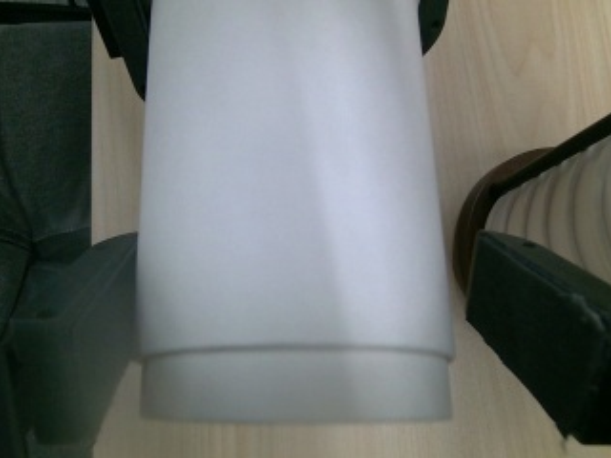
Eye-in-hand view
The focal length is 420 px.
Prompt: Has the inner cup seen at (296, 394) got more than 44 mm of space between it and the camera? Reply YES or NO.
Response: YES

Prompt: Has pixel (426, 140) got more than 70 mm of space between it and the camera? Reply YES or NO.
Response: YES

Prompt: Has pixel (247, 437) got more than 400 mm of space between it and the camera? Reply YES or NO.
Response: NO

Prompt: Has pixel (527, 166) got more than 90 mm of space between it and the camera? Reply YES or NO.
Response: YES

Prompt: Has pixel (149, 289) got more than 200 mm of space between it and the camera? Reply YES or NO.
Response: NO

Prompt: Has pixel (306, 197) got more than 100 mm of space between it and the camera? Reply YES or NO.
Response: NO

